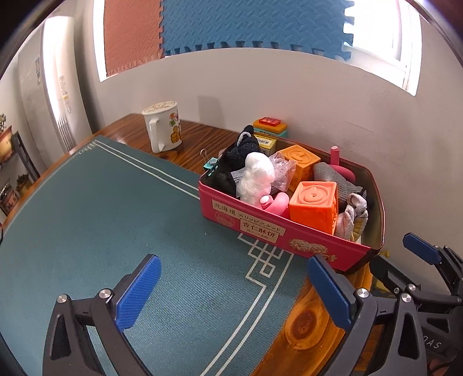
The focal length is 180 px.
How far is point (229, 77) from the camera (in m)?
0.340
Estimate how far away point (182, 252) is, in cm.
21.1
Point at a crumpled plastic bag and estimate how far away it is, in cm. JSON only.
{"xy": [282, 171], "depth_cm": 21.4}
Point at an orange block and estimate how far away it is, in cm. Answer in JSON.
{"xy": [314, 204], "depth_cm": 18.0}
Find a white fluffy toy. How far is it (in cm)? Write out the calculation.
Position in the image: (257, 178)
Edge pixels: (242, 174), (271, 184)
Apparent span = sqrt((271 - 242)^2 + (184 - 174)^2) = 31 px
Physical span: about 3.6 cm
Distance = focal length * physical span / apparent span = 180 * 3.6 / 31 = 20.9 cm
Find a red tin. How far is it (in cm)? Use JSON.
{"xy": [278, 231], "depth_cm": 19.0}
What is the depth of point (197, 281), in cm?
18.6
